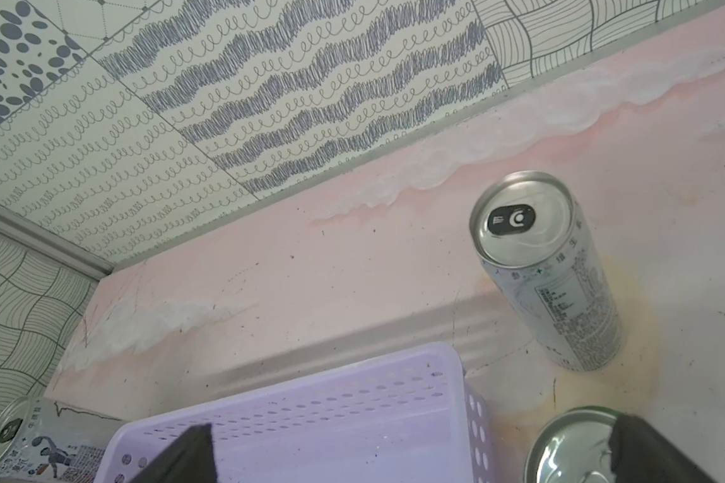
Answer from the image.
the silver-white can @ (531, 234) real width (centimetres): 5
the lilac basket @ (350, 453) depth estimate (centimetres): 35
